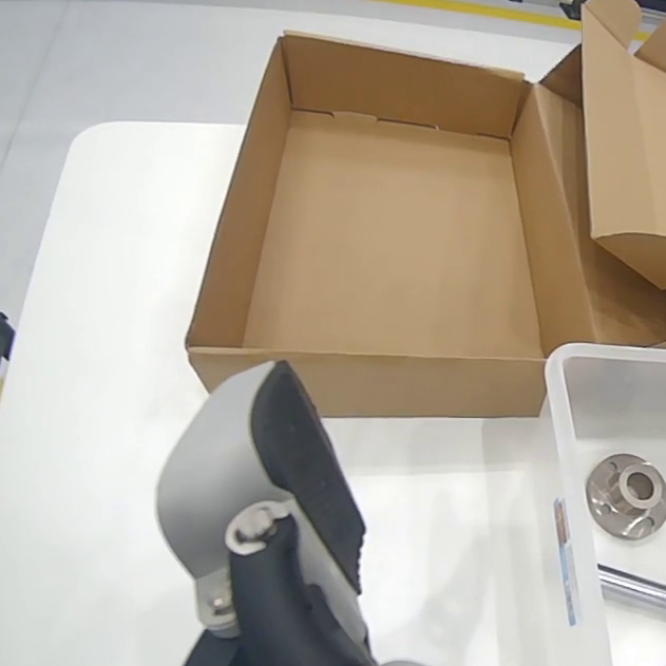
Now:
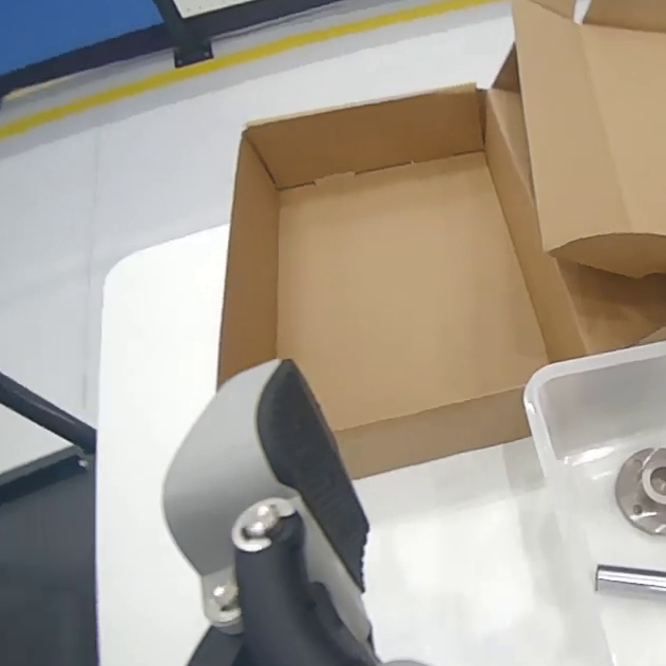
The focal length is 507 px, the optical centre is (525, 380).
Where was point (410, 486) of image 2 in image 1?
[380, 438]
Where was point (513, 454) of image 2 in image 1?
[493, 430]
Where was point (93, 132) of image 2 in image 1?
[58, 4]
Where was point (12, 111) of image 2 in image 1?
out of view
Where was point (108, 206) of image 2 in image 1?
[51, 84]
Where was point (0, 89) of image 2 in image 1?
out of view
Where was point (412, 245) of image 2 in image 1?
[423, 205]
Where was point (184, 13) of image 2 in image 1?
out of view
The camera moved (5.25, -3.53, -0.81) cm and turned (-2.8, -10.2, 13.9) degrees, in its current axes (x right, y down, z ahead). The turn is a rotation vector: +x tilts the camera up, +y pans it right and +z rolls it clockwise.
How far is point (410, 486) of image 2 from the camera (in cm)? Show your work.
Same point in image 1: (380, 438)
Lens distortion: small
With the camera's turn undone = (380, 438) rotated by (2.8, 10.2, -13.9) degrees = (488, 433)
Disparity in x = 488 - 410 = 78 px
Pixels from centre = 488 - 525 = -37 px
Depth = (focal length * move right - pixels from centre * move ahead) / disparity = (507 * 5.25 - (-37) * (-0.81)) / 78 = (2661.75 - 29.97) / 78 = 2631.78 / 78 = 33.7 cm
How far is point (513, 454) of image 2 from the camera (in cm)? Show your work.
Same point in image 1: (493, 430)
Lens distortion: small
With the camera's turn undone = (493, 430) rotated by (2.8, 10.2, -13.9) degrees = (593, 401)
Disparity in x = 593 - 513 = 80 px
Pixels from centre = 593 - 525 = 68 px
Depth = (focal length * move right - pixels from centre * move ahead) / disparity = (507 * 5.25 - 68 * (-0.81)) / 80 = (2661.75 - (-55.08)) / 80 = 2716.83 / 80 = 34.0 cm
